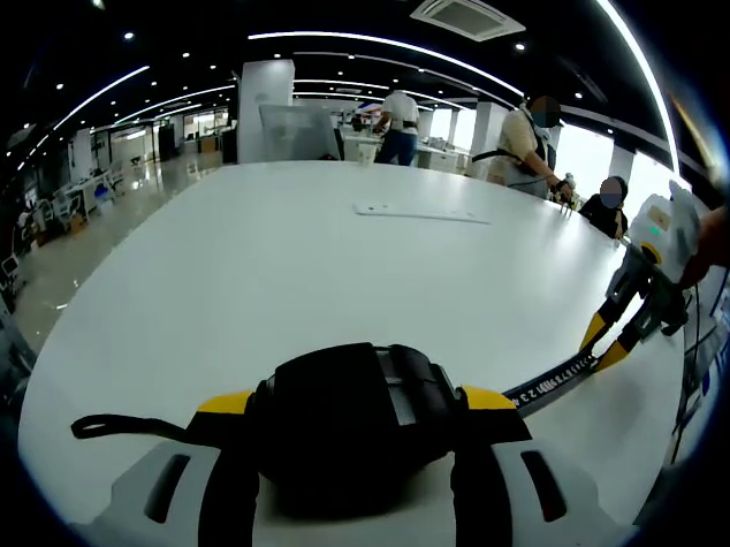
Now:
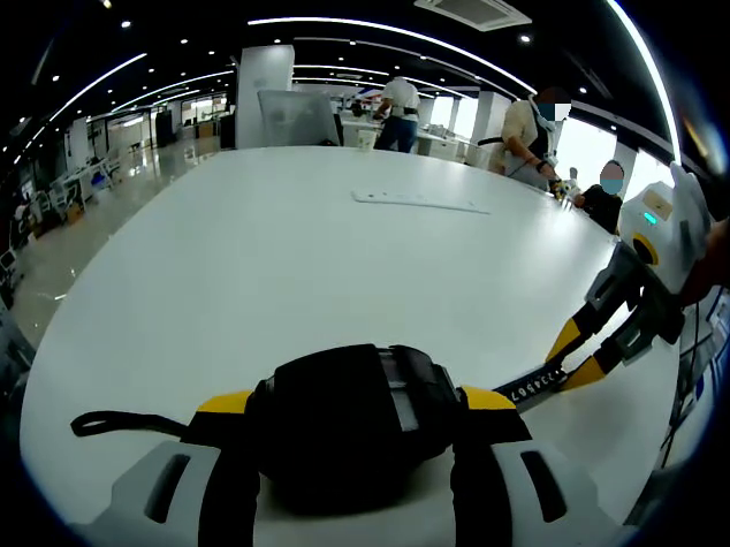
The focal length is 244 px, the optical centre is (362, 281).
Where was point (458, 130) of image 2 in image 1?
[458, 142]
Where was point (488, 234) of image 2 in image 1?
[490, 243]
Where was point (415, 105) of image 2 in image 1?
[414, 118]
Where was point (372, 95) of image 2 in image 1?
[372, 109]
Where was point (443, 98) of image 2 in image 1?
[442, 110]
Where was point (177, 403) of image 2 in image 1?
[179, 408]
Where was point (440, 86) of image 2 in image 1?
[438, 99]
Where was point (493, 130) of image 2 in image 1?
[491, 141]
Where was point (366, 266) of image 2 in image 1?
[370, 276]
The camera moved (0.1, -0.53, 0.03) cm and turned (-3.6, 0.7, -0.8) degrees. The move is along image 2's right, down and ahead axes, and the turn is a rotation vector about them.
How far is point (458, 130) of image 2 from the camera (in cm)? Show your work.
Same point in image 1: (458, 142)
Lens distortion: too large to triangulate
Depth by eye ≈ 516.4 cm
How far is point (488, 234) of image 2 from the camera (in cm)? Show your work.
Same point in image 1: (490, 243)
Lens distortion: too large to triangulate
Depth by eye ≈ 38.9 cm
